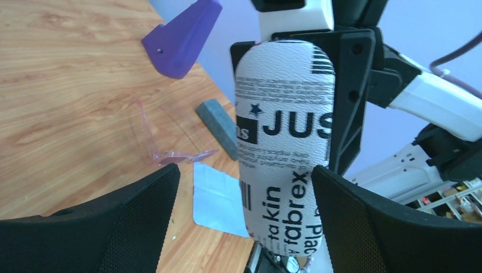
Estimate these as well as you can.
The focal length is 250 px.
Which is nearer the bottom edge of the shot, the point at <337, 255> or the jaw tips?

the point at <337, 255>

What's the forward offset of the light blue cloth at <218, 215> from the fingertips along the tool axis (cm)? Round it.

10 cm

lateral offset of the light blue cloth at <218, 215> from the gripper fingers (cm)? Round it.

left: 5 cm

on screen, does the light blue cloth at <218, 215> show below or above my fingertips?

below

